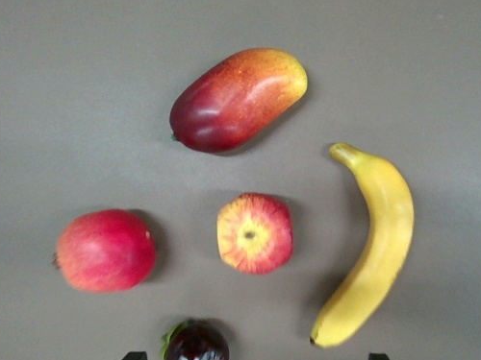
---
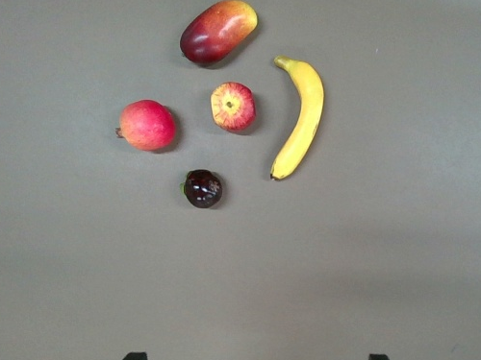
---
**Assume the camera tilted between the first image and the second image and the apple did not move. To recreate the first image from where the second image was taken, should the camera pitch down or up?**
up

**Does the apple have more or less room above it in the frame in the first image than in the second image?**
more

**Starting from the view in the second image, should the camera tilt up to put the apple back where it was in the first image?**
yes

